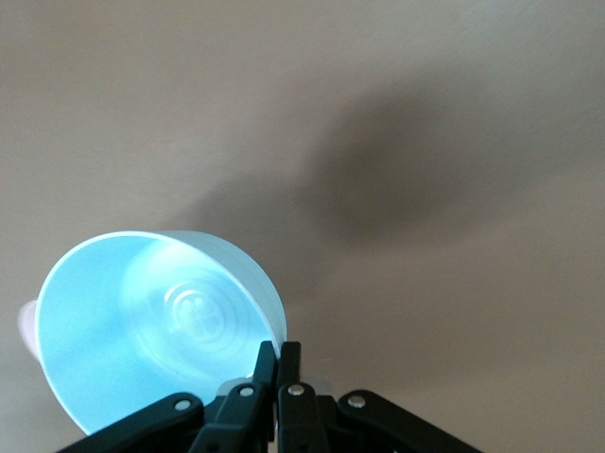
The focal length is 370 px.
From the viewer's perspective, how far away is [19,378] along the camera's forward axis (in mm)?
452

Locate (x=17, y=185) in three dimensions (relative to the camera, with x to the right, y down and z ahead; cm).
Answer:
(-28.1, -4.2, 35.4)

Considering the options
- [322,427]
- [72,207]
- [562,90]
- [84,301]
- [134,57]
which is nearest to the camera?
[322,427]

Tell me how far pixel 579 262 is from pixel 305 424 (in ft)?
0.785

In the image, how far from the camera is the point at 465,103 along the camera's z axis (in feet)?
0.733

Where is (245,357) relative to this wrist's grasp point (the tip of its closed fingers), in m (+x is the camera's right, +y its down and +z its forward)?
(-0.023, 0.014, 0.045)

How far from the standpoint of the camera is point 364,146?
0.821 ft

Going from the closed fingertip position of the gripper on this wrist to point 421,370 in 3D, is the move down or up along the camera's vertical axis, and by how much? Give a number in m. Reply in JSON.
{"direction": "down", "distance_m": 0.064}

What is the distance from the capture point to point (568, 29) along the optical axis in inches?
7.71

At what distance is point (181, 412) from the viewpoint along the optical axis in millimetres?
105

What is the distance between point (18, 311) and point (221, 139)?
1.136ft

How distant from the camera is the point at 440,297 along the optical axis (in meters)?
0.282

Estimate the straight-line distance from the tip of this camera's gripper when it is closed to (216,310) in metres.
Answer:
0.060

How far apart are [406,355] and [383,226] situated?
0.398 feet

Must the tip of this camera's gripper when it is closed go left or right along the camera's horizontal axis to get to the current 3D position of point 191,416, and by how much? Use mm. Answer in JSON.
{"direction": "left", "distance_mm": 22}

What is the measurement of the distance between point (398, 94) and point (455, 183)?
70mm

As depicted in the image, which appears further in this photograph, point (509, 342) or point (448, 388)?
point (448, 388)

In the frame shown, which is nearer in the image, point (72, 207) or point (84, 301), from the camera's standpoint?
point (84, 301)

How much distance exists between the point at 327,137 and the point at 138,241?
14.1 centimetres

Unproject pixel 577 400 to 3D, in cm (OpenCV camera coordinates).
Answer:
(21.4, 13.6, 28.5)

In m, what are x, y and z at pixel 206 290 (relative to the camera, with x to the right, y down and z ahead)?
(-0.055, 0.035, 0.205)

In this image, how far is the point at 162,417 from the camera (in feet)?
0.337

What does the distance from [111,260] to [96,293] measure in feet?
0.066

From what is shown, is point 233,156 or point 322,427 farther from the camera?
point 233,156

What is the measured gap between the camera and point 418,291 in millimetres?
285

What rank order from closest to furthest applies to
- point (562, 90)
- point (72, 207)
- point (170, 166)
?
point (562, 90) → point (170, 166) → point (72, 207)

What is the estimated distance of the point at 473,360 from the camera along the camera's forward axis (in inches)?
11.68
